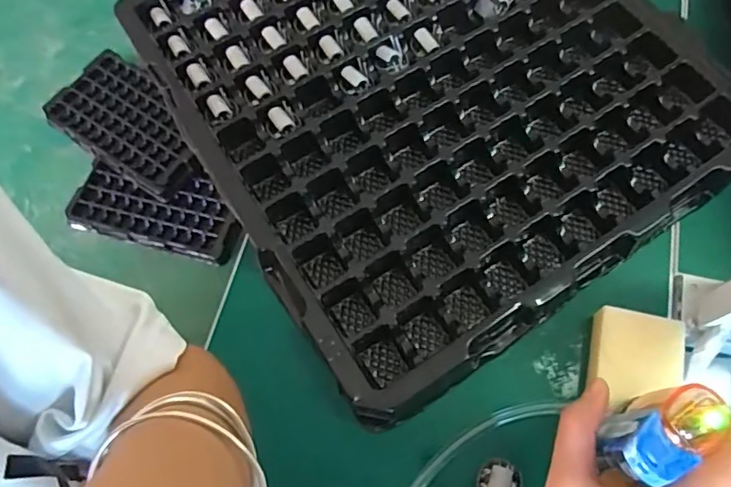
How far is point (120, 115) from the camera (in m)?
1.210
